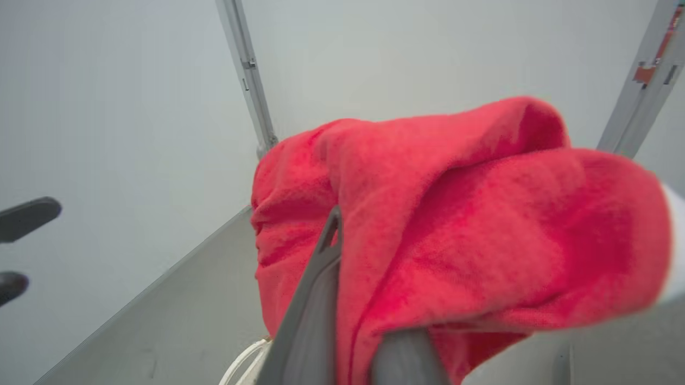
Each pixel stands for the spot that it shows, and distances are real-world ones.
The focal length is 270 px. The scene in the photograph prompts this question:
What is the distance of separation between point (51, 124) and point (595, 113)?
1.07 meters

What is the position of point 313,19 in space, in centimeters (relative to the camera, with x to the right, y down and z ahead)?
(-7.8, -46.7, 70.5)

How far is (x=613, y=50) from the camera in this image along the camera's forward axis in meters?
0.47

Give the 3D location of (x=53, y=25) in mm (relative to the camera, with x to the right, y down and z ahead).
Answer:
(-508, -295, 430)

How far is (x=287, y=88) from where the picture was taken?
2.852 feet

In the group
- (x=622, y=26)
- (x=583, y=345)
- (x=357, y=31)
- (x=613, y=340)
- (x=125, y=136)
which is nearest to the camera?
(x=613, y=340)

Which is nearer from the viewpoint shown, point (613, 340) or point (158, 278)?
point (613, 340)

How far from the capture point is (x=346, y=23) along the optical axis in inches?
26.54

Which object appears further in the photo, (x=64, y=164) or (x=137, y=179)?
(x=137, y=179)

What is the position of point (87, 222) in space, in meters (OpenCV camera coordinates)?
(-0.542, 0.063, 0.546)

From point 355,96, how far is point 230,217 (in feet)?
1.83

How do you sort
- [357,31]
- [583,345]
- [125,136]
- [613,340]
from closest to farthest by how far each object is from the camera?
[613,340] → [583,345] → [125,136] → [357,31]

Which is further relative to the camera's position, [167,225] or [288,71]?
[288,71]

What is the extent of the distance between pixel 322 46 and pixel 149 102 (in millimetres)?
459

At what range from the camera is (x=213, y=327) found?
2.141 ft

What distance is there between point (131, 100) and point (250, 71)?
380mm

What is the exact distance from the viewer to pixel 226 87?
75.8cm

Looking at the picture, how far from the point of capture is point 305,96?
2.811 feet

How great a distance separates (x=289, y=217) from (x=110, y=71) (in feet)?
2.12

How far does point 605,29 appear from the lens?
46.3 cm

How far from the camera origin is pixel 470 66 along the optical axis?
23.67 inches

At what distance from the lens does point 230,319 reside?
667 mm

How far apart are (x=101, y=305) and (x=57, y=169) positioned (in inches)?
13.02
